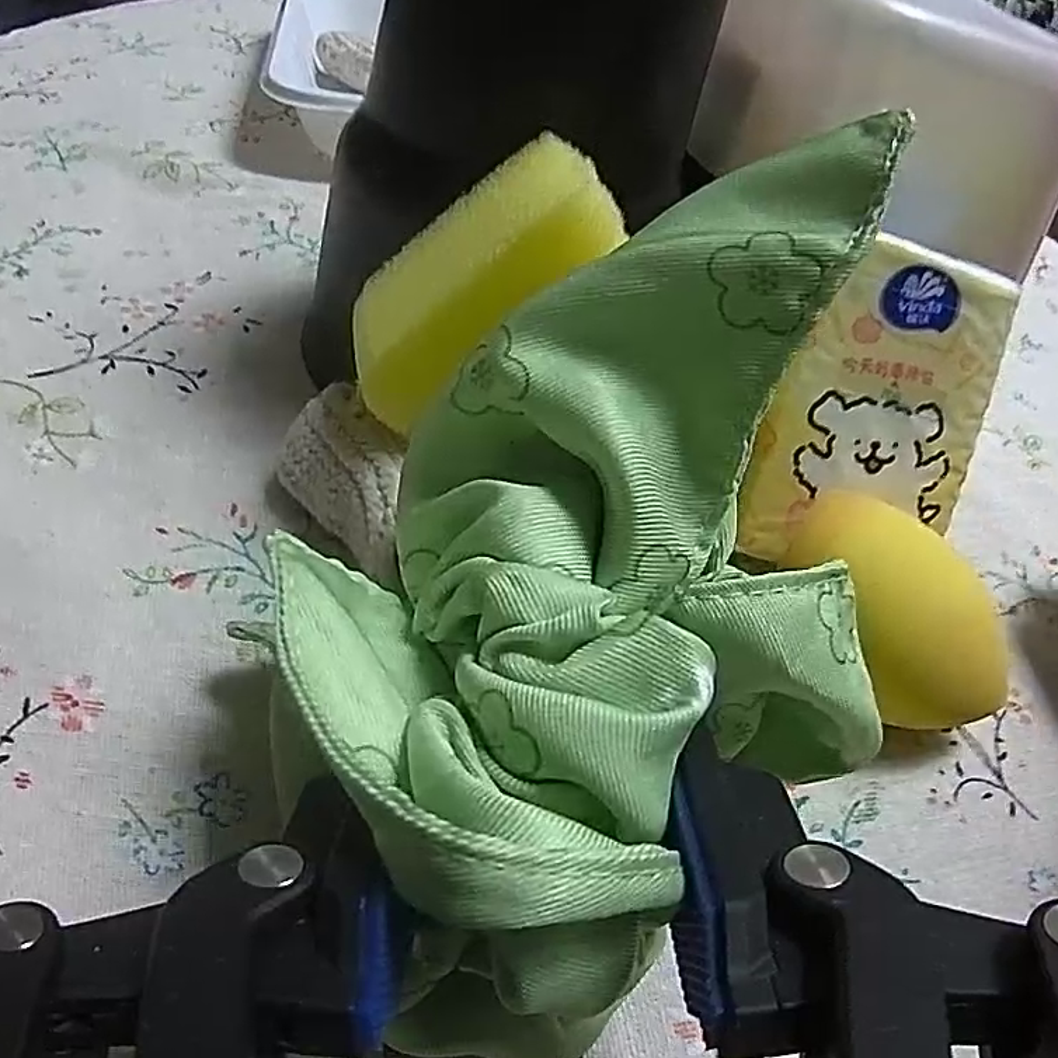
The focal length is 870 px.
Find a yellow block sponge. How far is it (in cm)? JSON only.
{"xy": [540, 215], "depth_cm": 13.5}
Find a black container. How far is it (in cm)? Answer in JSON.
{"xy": [525, 18], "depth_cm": 13.8}
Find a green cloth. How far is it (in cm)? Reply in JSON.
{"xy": [501, 714], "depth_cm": 9.1}
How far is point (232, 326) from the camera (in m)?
0.21
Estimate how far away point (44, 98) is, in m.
0.29
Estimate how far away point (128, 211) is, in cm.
24.2
